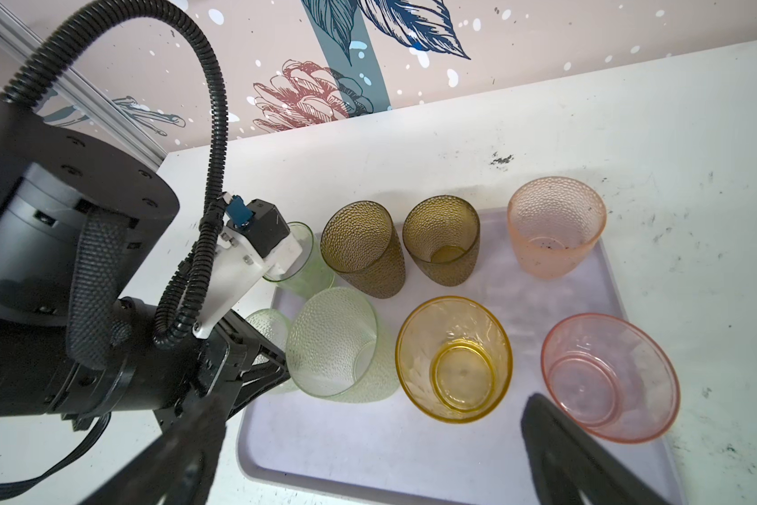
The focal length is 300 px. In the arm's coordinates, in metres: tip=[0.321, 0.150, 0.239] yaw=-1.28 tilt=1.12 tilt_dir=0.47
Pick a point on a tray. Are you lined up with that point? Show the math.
Tray: at (377, 452)
Going straight down, the gripper lands at: (461, 444)
Gap right in the picture ≈ -0.079 m
Gap up in the picture ≈ -0.003 m
Picture right, in the arm's axes = (cos(yaw), sin(yaw)) = (cos(-1.28), sin(-1.28)) = (0.287, -0.958)
Picture up, in the arm's axes = (-sin(yaw), cos(yaw)) = (0.958, 0.287)
Move = gap right × picture right + gap up × picture up = -0.079 × (0.287, -0.958) + (-0.003) × (0.958, 0.287) = (-0.026, 0.075) m
Target = tip + move = (0.321, 0.150) + (-0.026, 0.075) = (0.295, 0.225) m
Length of the move = √((-0.026)² + 0.075²) = 0.079 m
Lined up (within 0.02 m)? 0.079 ≥ 0.02, so no
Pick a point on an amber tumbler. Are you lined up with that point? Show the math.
Amber tumbler: at (362, 252)
Going straight down, the gripper lands at: (461, 444)
Gap right in the picture ≈ -0.081 m
Gap up in the picture ≈ 0.183 m
Picture right, in the arm's axes = (cos(yaw), sin(yaw)) = (cos(-1.28), sin(-1.28)) = (0.287, -0.958)
Picture up, in the arm's axes = (-sin(yaw), cos(yaw)) = (0.958, 0.287)
Move = gap right × picture right + gap up × picture up = -0.081 × (0.287, -0.958) + 0.183 × (0.958, 0.287) = (0.152, 0.130) m
Target = tip + move = (0.321, 0.150) + (0.152, 0.130) = (0.473, 0.280) m
Length of the move = √(0.152² + 0.130²) = 0.200 m
Lined up (within 0.02 m)? 0.200 ≥ 0.02, so no
